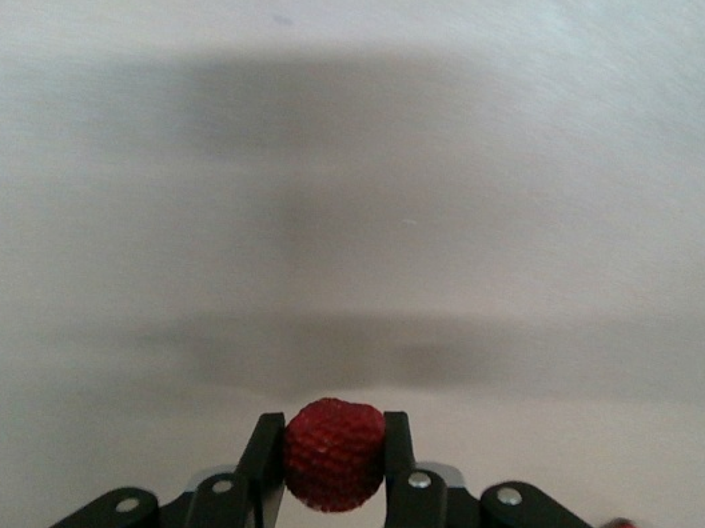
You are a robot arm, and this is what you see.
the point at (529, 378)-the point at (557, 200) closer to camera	point at (557, 200)
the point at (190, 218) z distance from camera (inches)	7.4
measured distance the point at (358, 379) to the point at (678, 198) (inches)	5.2
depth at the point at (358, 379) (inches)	8.1
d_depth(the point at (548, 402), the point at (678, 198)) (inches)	1.4
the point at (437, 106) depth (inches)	6.5
